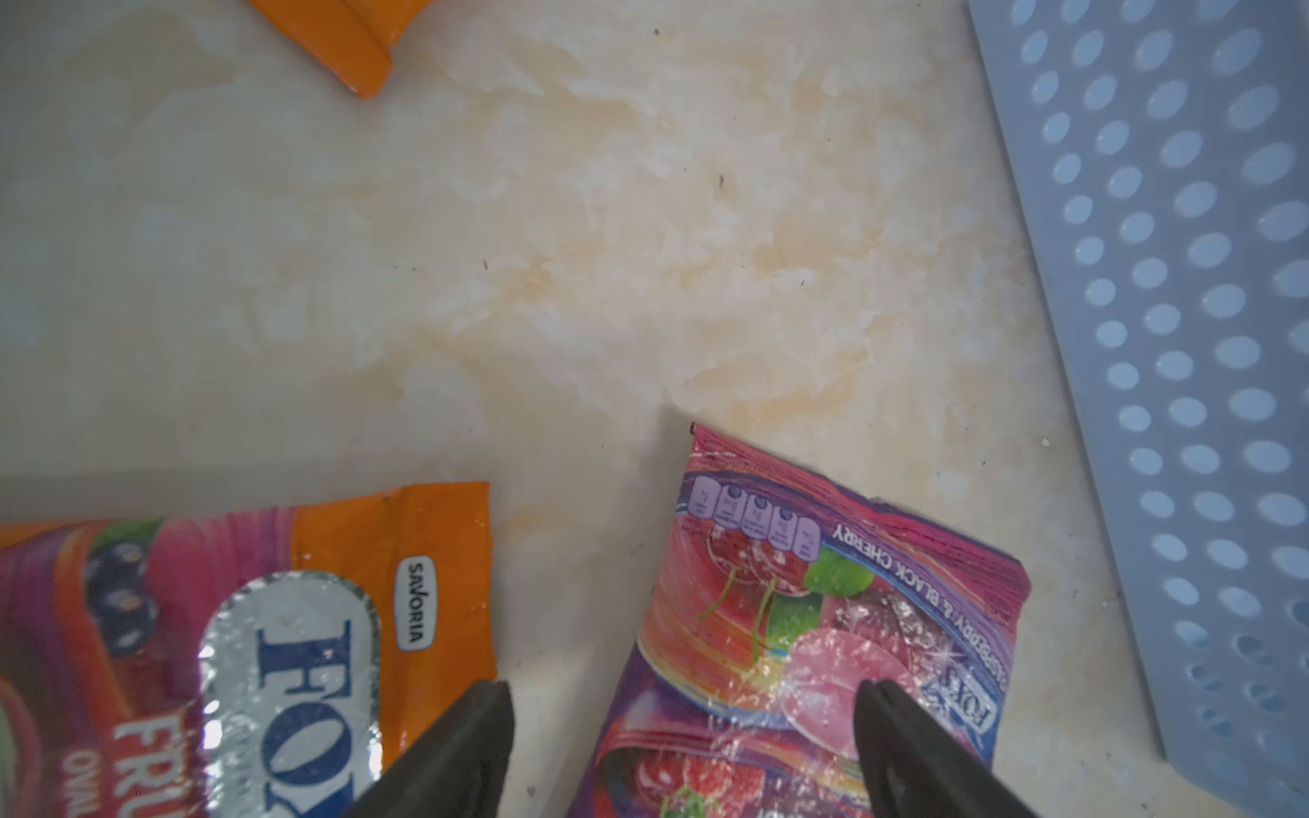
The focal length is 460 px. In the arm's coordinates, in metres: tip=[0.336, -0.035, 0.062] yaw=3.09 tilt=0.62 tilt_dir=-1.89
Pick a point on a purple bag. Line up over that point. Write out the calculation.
Purple bag: at (801, 638)
Where the gripper would land: (647, 640)
Gap right in the picture ≈ 0.044 m
Gap up in the picture ≈ -0.001 m
Picture right, in the arm's axes = (cos(yaw), sin(yaw)) = (cos(3.09), sin(3.09)) = (-0.999, 0.052)
Picture up, in the arm's axes = (-sin(yaw), cos(yaw)) = (-0.052, -0.999)
Move = gap right * picture right + gap up * picture up = 0.044 * (-0.999, 0.052) + (-0.001) * (-0.052, -0.999) = (-0.044, 0.003) m
Goal = tip + move = (0.336, -0.035) + (-0.044, 0.003) = (0.292, -0.032) m
Length of the move = sqrt((-0.044)^2 + 0.003^2) = 0.044 m
Lined up already (within 0.02 m)? 0.044 >= 0.02, so no
